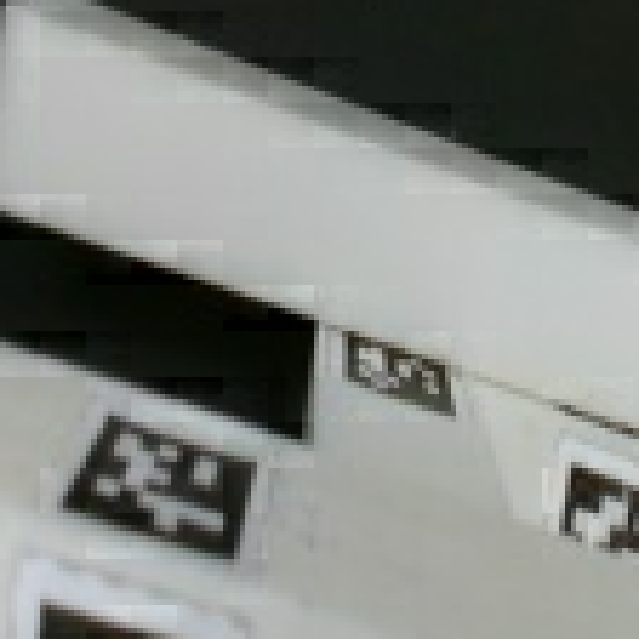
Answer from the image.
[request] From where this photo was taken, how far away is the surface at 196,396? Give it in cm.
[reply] Depth: 19.9 cm.
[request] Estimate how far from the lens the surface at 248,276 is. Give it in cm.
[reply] 17.0 cm.
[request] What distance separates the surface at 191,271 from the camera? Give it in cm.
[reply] Close to 17.0 cm.
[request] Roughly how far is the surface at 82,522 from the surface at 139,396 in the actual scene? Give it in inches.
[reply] Just about 1.0 in.
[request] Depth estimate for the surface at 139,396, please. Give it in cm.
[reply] Its depth is about 13.2 cm.
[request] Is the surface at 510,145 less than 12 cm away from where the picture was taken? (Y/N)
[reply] N
